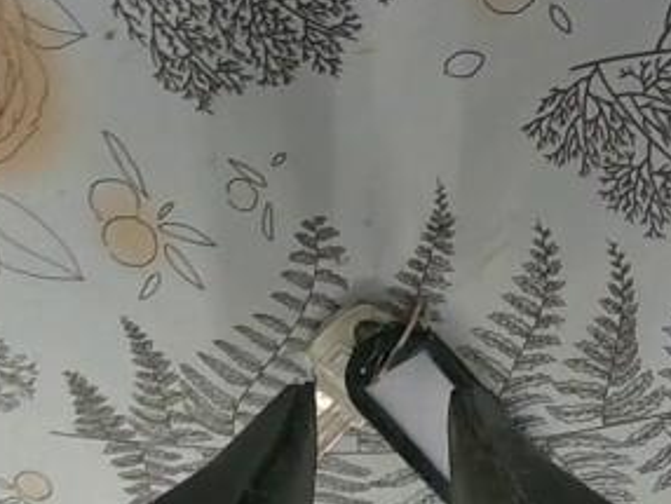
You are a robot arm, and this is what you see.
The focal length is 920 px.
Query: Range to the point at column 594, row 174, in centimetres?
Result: 14.8 centimetres
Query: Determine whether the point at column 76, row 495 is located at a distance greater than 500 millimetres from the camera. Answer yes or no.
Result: No
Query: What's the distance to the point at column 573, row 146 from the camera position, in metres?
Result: 0.148 metres
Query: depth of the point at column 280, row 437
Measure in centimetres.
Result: 11.7 centimetres
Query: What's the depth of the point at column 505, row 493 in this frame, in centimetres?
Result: 9.6 centimetres
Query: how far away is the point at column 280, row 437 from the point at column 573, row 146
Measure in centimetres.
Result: 6.8 centimetres
